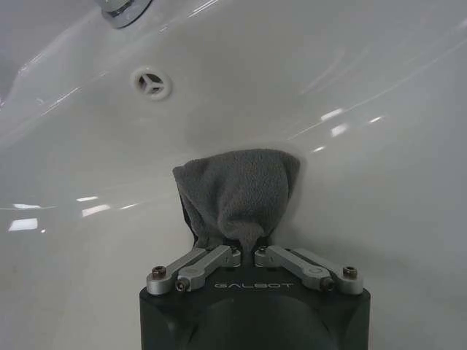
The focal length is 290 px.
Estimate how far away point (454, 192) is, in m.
0.15
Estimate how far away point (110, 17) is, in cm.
21.3
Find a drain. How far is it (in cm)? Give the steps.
Position in the image: (151, 83)
Edge pixels: (133, 74), (169, 92)
Size in pixels = sqrt((169 - 133)**2 + (92 - 74)**2) = 40 px
Real size ~ 2.9 cm
Distance = focal length * real size / size in pixels = 290 * 2.9 / 40 = 21.0 cm
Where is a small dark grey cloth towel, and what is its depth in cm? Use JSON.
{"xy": [250, 203], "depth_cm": 17.9}
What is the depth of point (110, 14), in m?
0.21
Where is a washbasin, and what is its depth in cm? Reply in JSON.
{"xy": [354, 87], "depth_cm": 18.6}
